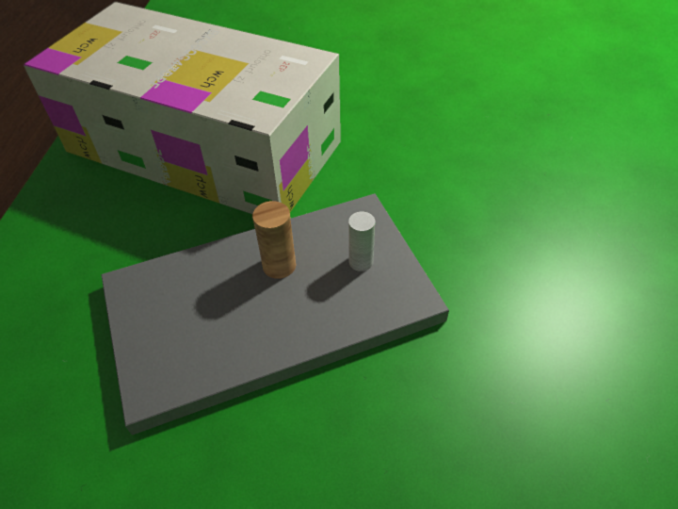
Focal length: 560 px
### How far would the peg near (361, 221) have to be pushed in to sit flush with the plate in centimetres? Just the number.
3.8

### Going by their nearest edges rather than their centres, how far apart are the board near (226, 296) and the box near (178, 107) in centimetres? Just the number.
0.7

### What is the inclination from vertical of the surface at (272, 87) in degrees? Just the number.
90

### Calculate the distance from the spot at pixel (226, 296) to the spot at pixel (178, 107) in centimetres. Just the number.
12.4

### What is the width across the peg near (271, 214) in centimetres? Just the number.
2.1

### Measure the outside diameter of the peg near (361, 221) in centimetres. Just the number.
1.6

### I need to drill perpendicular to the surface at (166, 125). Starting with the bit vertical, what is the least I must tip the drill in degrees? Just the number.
90

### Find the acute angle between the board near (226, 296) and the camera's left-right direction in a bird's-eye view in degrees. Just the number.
22

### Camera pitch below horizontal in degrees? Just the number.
50

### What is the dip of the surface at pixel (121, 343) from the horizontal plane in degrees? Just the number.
0

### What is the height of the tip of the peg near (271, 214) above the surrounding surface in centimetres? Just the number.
4.7

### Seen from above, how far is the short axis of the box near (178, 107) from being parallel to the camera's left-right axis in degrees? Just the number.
64

